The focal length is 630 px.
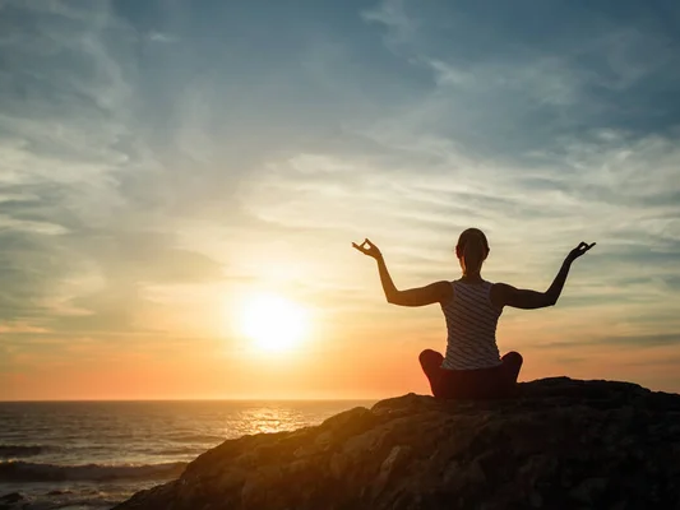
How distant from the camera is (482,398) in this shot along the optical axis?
7686 millimetres

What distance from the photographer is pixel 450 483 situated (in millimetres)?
5668

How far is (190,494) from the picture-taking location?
24.6 feet

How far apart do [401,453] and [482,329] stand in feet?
6.26

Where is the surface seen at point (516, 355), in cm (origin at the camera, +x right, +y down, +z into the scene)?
(217, 123, 775)

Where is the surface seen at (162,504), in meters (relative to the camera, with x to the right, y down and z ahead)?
(-2.16, 3.04, 7.72)

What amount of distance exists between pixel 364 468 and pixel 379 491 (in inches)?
15.8

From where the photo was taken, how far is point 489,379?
758cm

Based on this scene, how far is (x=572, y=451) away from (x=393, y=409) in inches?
103

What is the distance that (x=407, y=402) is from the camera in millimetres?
8173

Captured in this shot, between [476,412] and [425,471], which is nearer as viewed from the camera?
[425,471]

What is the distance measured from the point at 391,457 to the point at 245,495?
1715 mm

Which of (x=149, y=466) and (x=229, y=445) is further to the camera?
(x=149, y=466)

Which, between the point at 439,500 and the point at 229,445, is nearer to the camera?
the point at 439,500

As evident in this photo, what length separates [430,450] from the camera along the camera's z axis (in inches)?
245

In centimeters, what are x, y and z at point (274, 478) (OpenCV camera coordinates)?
(-70, 242, 684)

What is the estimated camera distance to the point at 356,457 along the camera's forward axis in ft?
21.7

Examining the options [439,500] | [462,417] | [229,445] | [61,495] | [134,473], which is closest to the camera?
[439,500]

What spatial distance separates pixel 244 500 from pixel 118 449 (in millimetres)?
55629

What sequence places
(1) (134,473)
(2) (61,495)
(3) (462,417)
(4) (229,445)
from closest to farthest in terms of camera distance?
(3) (462,417) < (4) (229,445) < (2) (61,495) < (1) (134,473)

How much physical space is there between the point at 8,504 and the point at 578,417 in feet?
55.5

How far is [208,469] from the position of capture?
7.82 m

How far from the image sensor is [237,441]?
27.1ft
